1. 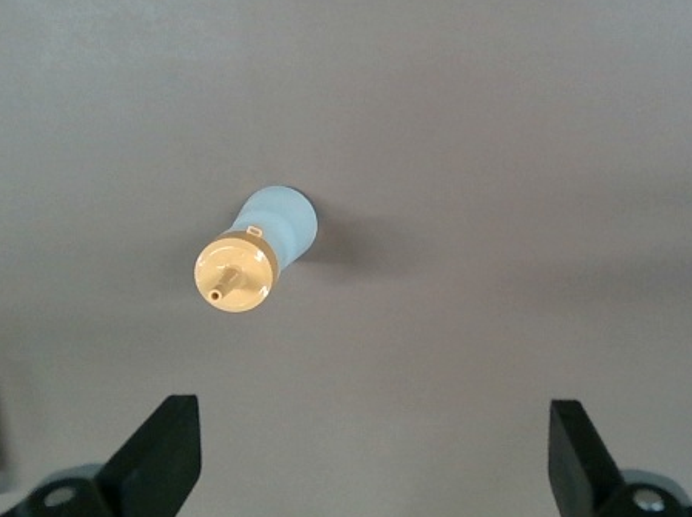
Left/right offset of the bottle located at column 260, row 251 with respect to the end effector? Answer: 9.3 cm left.
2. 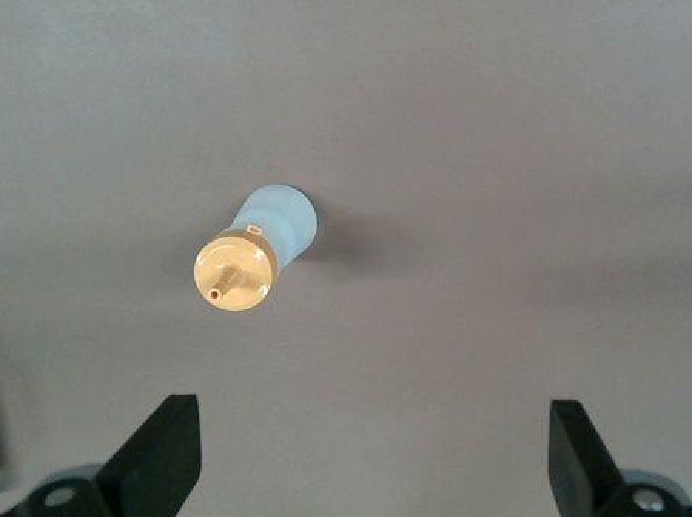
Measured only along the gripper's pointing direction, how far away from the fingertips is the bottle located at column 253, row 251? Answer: 23.6 cm.
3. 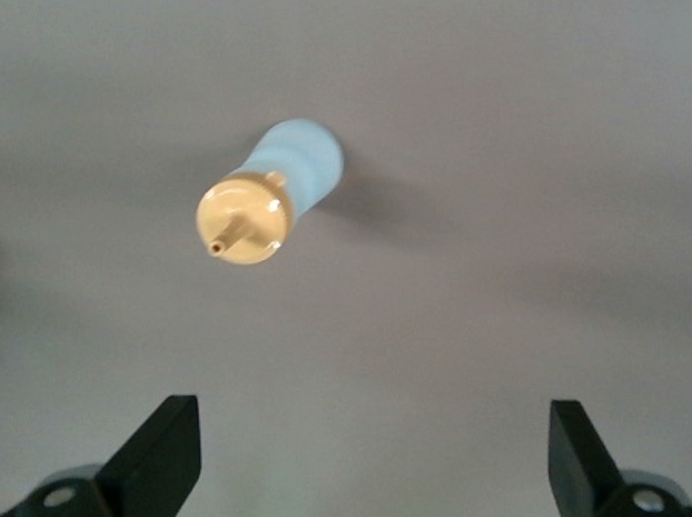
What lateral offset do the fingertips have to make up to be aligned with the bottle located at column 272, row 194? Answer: 7.2 cm left.
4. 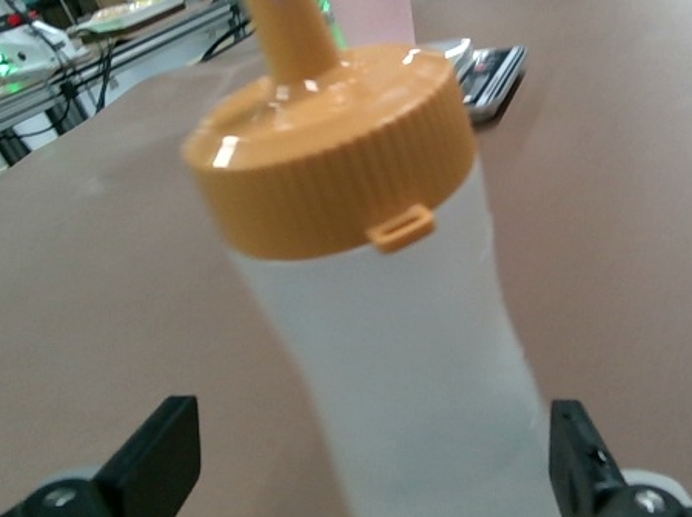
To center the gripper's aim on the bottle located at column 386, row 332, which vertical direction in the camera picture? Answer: Up.
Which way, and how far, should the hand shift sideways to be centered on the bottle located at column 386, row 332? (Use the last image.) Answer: 0.4 cm right.
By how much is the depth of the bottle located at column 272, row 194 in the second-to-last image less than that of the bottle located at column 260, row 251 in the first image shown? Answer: 5.5 cm.
